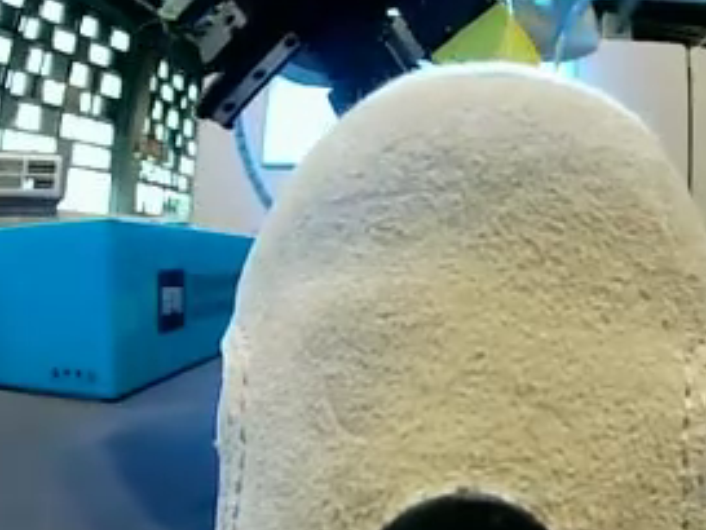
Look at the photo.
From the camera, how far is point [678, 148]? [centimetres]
189.7 cm.
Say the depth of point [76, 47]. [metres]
5.887 m.
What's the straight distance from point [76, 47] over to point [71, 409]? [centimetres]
707.7 cm.
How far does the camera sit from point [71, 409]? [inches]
14.6 in.
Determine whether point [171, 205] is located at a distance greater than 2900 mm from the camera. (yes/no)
Yes.
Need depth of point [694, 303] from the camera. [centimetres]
5.4 cm.
